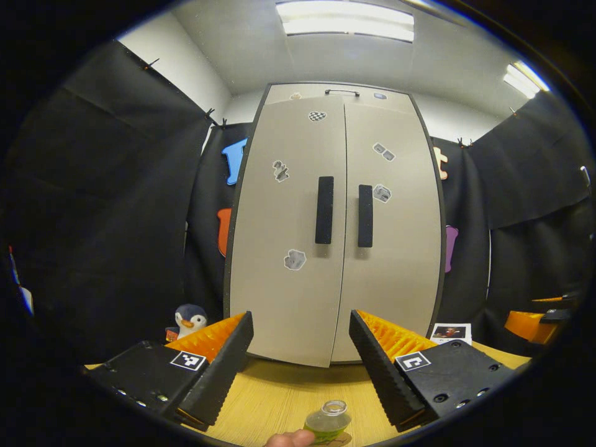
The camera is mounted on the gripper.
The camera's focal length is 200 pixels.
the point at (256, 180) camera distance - 0.489 m
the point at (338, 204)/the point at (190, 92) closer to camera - the point at (338, 204)
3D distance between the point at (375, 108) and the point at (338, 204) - 0.399 m
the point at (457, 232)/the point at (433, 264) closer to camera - the point at (433, 264)
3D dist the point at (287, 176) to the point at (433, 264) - 0.435 m
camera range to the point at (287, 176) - 0.475 m
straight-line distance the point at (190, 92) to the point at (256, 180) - 1.988 m
